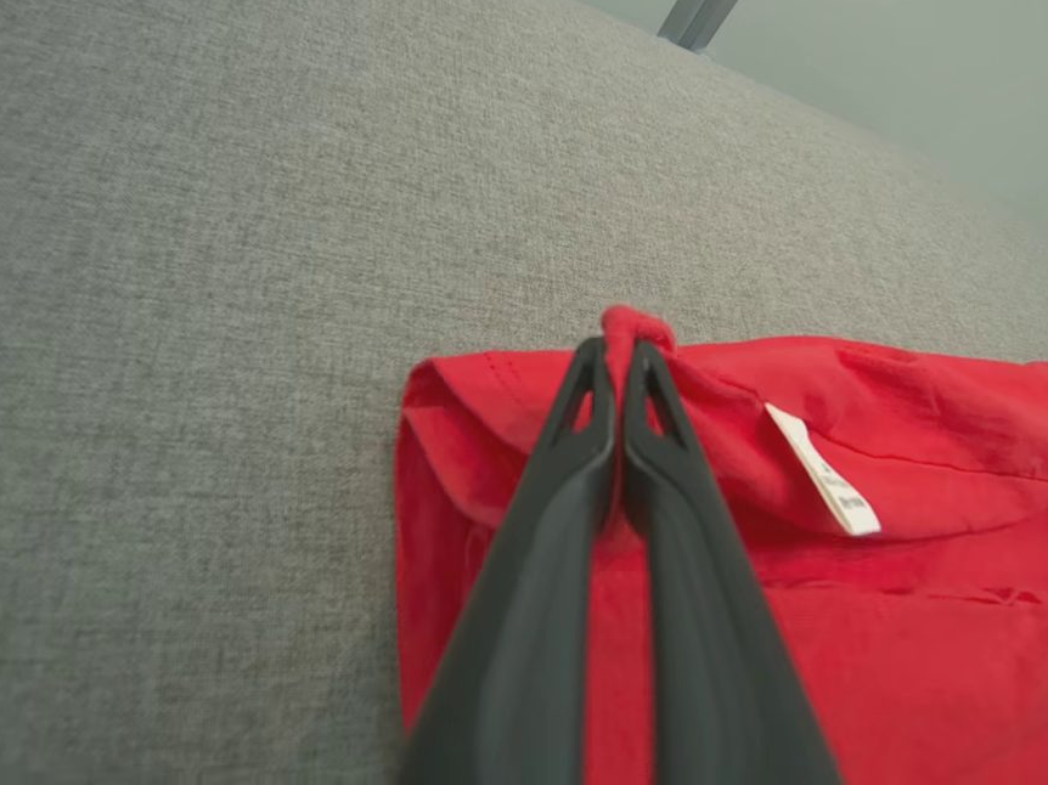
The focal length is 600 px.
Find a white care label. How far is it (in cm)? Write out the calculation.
Pixel: (850, 507)
Opposite edges: (767, 403), (869, 533)
Apparent size = sqrt((869 - 767)^2 + (533 - 403)^2) = 165 px
Real size ≈ 4.2 cm
Distance from the camera = focal length * real size / apparent size = 600 * 4.2 / 165 = 15.3 cm
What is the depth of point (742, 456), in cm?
15.2
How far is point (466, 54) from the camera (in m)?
0.224
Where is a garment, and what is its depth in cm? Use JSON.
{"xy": [1029, 634], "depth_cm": 17.6}
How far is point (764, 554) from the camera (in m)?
0.159
